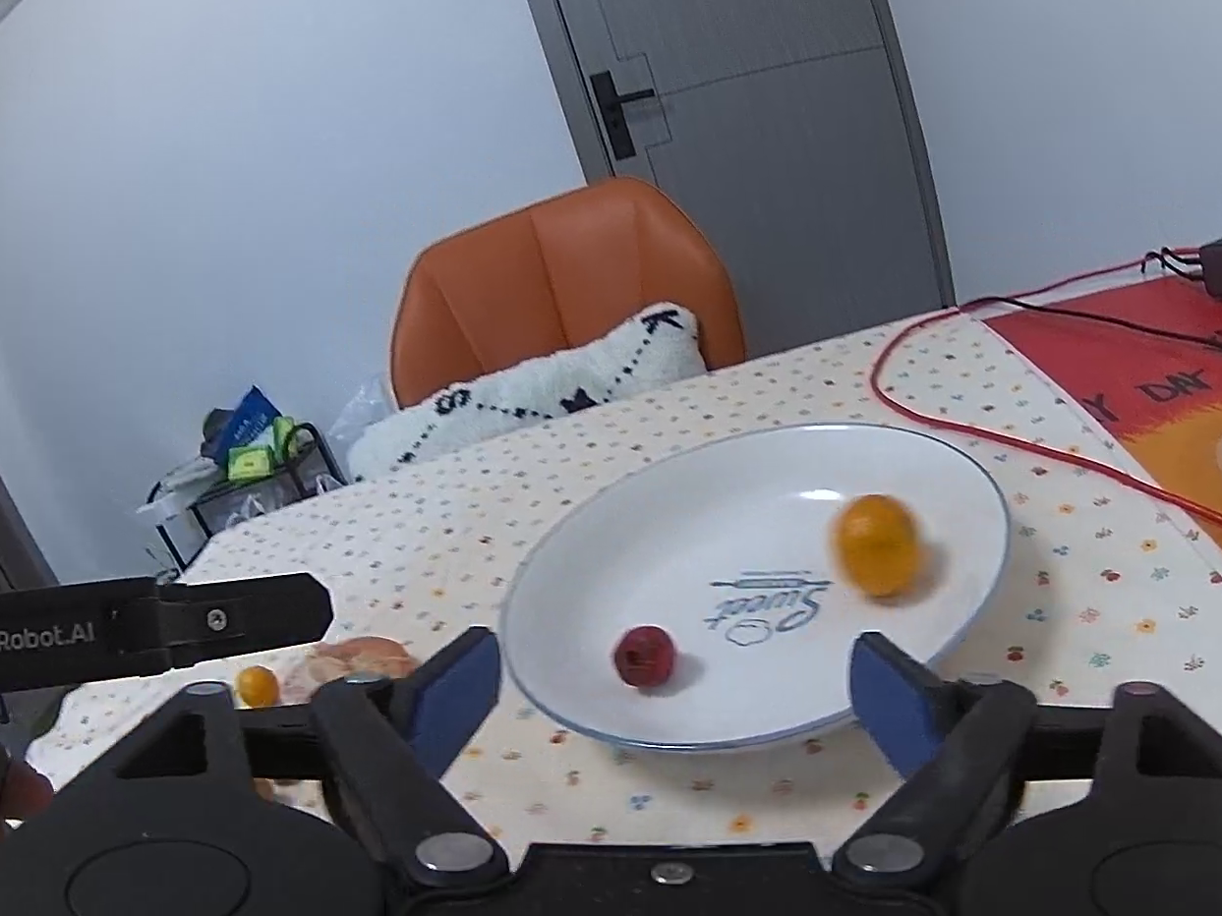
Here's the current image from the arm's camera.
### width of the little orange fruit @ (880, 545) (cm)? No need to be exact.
3 cm.

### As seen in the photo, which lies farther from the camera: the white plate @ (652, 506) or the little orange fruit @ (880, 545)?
The white plate.

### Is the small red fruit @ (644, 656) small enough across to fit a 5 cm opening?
Yes.

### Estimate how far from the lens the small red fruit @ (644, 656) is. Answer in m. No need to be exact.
0.27 m.

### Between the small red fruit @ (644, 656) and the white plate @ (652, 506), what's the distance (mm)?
108 mm.

